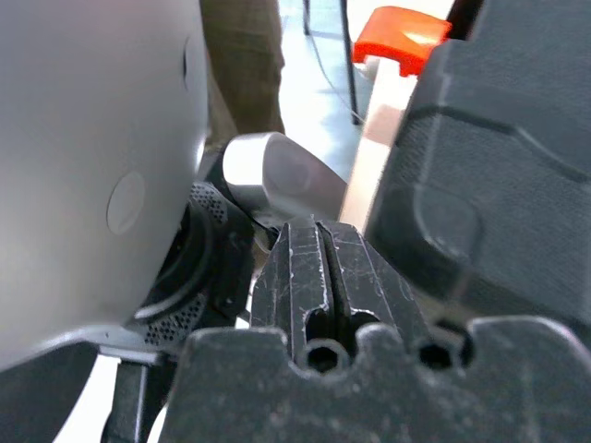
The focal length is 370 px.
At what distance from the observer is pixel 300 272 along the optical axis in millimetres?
70

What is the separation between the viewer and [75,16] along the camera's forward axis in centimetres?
7.9

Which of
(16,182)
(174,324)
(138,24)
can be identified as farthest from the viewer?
(174,324)

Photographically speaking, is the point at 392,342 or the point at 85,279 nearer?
the point at 392,342

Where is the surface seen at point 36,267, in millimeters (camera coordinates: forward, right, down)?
(84, -60, 11)

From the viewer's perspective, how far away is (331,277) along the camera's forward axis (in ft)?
0.239

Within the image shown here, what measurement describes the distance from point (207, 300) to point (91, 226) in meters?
0.133

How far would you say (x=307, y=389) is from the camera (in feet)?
0.151

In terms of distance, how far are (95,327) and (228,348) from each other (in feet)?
0.278

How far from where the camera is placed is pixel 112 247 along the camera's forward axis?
10.8 cm

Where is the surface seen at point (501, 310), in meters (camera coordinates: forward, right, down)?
(0.136, 0.079, 0.034)

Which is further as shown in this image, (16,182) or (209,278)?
(209,278)

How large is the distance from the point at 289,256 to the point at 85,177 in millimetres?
57

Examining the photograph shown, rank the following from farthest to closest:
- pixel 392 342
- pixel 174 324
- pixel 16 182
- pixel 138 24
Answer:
1. pixel 174 324
2. pixel 138 24
3. pixel 16 182
4. pixel 392 342

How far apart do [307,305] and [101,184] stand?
0.222ft

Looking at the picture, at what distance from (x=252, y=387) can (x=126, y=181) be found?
8.0 cm

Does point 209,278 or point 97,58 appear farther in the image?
point 209,278

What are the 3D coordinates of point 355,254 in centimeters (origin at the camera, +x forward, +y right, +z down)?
(7.6, 1.3, 0.7)

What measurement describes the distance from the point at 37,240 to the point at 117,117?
37 millimetres

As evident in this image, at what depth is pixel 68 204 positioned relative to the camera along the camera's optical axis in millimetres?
88

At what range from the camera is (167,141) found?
0.121 meters

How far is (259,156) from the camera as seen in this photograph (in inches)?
12.73

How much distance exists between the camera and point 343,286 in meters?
0.067
